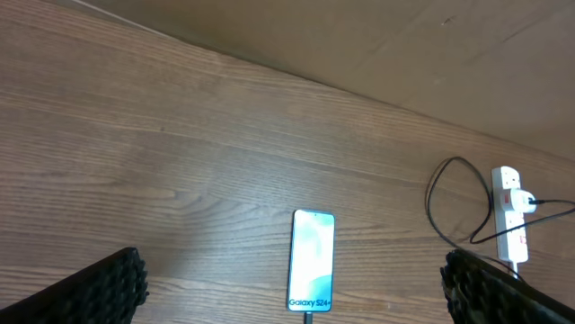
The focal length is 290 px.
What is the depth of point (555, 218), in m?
0.72
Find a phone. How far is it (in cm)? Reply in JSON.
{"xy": [310, 288], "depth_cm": 47.0}
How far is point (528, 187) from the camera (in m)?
0.71
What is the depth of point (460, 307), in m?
0.08
